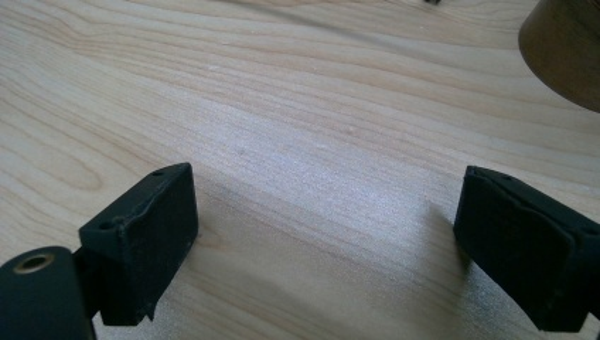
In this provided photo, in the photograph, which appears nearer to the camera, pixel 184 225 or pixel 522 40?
pixel 184 225

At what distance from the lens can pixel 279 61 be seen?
0.432ft

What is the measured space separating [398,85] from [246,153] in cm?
6.8

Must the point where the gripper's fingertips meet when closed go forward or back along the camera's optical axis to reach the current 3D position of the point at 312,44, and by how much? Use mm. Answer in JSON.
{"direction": "forward", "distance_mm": 24}

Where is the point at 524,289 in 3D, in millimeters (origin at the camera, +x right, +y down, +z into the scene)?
(49, 26, 66)

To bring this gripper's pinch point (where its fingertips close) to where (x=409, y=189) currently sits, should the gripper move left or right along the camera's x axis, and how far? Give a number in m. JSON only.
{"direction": "right", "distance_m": 0.029}

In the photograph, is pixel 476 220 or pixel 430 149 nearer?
pixel 476 220

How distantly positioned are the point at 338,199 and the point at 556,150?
3.29 inches

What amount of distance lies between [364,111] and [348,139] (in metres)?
0.015

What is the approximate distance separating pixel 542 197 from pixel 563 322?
2.6 centimetres

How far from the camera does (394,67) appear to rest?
13.0 centimetres

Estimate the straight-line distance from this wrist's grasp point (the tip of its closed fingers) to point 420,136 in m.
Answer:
0.042

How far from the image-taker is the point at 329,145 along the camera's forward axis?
113 millimetres

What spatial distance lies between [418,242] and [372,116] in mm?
50

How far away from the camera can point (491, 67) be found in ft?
0.427

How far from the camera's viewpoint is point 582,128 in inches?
4.58

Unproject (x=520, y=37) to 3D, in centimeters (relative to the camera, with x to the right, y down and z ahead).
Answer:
(10.0, -6.0, 13.7)

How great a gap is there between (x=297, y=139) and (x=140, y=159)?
0.189 feet

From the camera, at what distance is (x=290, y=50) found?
134 millimetres

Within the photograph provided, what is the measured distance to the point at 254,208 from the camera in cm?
10.2

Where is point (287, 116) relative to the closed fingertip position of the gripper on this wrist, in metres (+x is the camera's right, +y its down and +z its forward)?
(-0.013, -0.029, 0.006)

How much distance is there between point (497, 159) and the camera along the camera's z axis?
110mm

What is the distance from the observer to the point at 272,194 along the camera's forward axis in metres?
0.104

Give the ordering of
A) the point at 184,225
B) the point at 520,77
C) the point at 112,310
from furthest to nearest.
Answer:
the point at 520,77, the point at 184,225, the point at 112,310

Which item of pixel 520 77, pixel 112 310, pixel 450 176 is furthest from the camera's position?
pixel 520 77

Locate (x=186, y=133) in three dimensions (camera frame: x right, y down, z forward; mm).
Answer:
(-42, -14, 116)

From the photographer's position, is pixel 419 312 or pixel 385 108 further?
pixel 385 108
